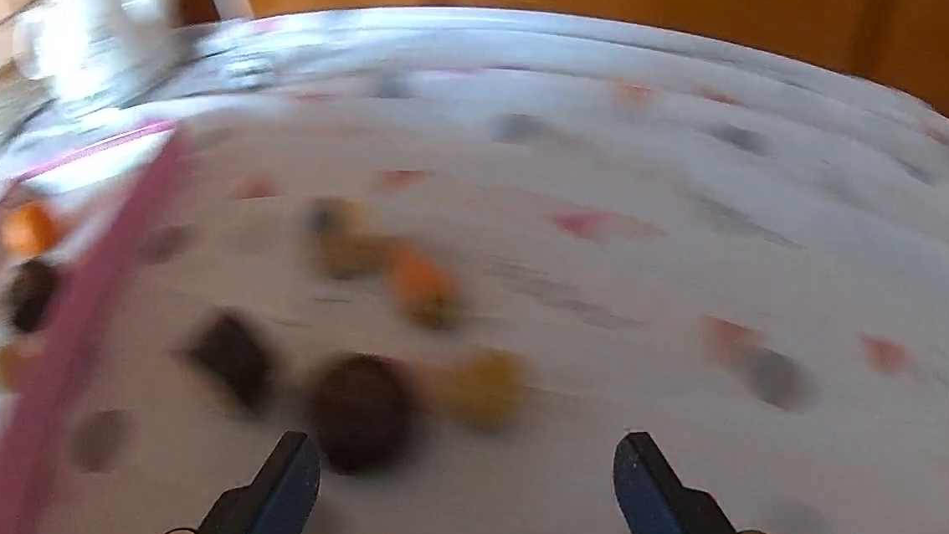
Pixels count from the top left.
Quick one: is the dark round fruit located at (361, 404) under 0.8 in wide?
No.
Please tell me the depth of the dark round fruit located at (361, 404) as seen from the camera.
Approximately 6.3 in.
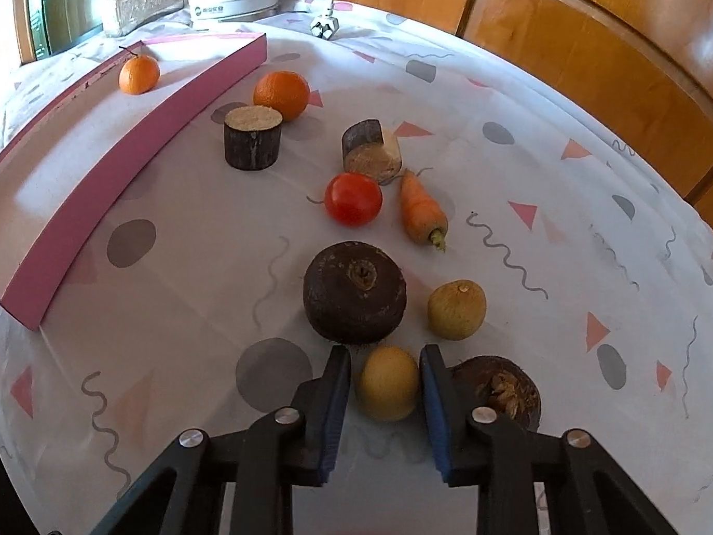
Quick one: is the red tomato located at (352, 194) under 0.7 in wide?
No.
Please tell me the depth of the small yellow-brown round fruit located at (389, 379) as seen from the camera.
Approximately 4.1 in.
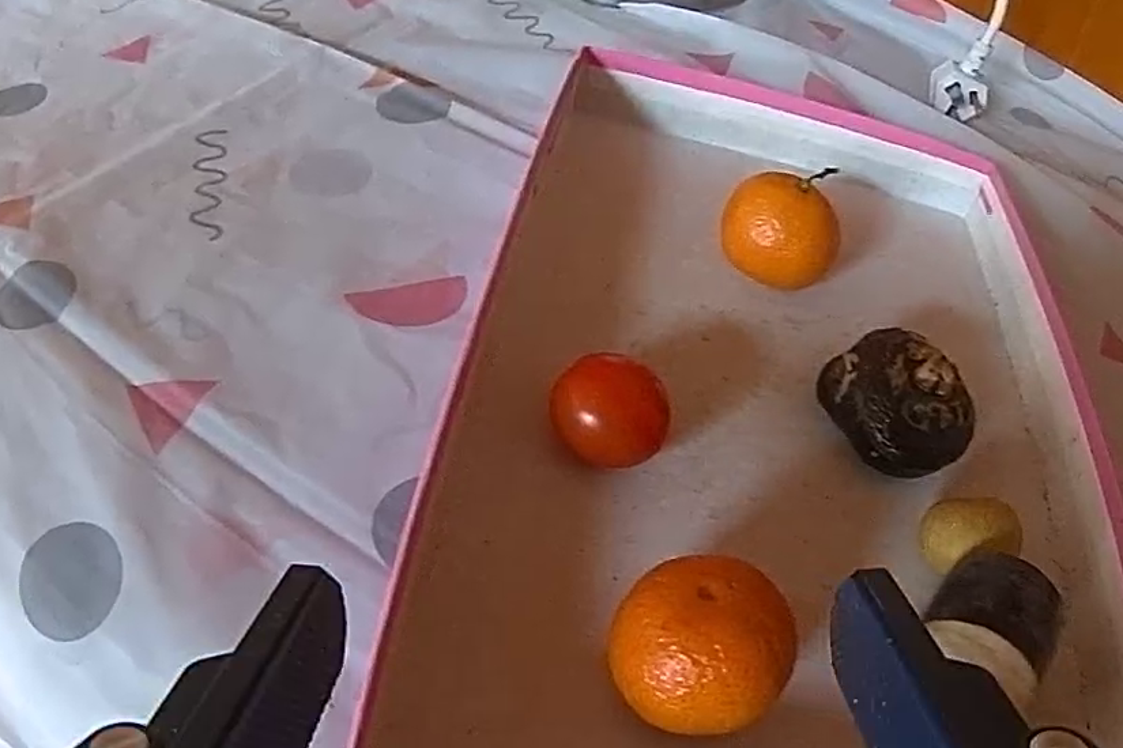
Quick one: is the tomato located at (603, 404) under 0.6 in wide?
No.
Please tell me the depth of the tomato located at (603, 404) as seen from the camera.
Approximately 7.9 in.
